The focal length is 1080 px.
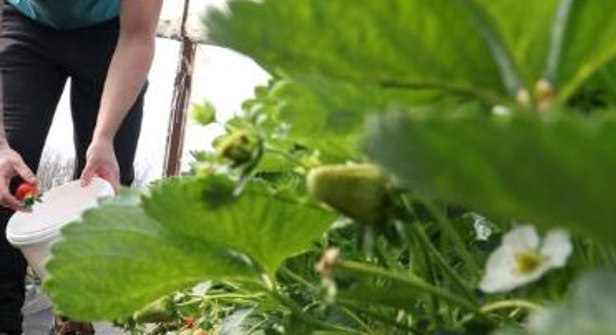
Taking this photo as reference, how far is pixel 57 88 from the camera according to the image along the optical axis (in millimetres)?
2968

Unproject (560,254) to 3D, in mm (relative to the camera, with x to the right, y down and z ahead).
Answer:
(102, 35, 442)

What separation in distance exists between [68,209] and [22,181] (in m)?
0.40

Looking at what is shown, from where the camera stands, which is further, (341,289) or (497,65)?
(341,289)

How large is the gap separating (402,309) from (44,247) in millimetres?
1585

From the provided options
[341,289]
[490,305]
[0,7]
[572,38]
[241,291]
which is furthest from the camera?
[0,7]

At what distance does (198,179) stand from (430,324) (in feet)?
0.62

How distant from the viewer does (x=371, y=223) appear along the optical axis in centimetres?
54

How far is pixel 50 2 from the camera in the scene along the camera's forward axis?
2795 millimetres

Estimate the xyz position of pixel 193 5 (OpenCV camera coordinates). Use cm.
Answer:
(-102, -144, 951)

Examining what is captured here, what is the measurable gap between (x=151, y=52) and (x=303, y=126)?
216 cm

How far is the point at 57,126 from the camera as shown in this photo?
1263 cm

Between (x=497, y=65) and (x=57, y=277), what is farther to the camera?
(x=57, y=277)

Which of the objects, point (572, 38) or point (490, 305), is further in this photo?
point (490, 305)

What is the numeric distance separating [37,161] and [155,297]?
2264 millimetres

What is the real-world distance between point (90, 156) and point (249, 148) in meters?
1.78

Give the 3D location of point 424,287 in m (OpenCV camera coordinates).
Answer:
(0.06, 0.06, 0.54)

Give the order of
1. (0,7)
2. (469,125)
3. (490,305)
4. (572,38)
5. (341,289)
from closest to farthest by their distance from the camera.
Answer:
(469,125), (572,38), (490,305), (341,289), (0,7)

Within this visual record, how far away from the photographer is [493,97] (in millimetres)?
474

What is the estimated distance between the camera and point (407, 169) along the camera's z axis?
32 cm

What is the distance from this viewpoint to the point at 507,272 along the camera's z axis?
47 centimetres

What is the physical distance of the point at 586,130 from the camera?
28 cm

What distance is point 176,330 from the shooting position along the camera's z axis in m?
1.95
